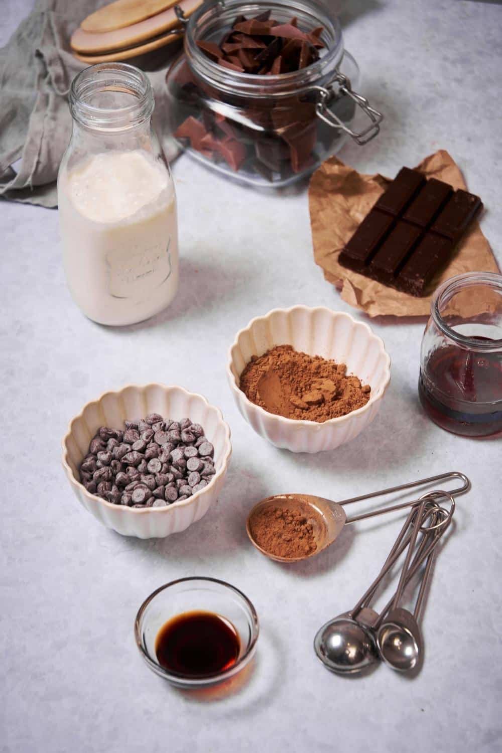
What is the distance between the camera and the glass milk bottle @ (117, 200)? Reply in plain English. In camera coordinates, the glass milk bottle @ (117, 200) has a depth of 64.8 centimetres.
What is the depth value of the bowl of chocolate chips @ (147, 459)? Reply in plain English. In this image, the depth of the bowl of chocolate chips @ (147, 459) is roughly 61.5 centimetres.
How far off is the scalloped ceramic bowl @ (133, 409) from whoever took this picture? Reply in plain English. The camera is separated from the scalloped ceramic bowl @ (133, 409) by 63.6 centimetres.
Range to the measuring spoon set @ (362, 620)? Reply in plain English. The depth of the measuring spoon set @ (362, 620) is 57.8 centimetres.
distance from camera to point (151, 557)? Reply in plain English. The camera sees point (151, 557) at a depth of 60.9 centimetres.
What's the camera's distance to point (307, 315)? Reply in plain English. In this image, the depth of point (307, 315) is roughly 67.0 centimetres.
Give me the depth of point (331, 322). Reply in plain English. Point (331, 322) lies at roughly 66.6 centimetres from the camera.
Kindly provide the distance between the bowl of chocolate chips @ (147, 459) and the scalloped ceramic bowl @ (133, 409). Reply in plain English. A straight line from the bowl of chocolate chips @ (147, 459) to the scalloped ceramic bowl @ (133, 409) would be 3.3 centimetres long.
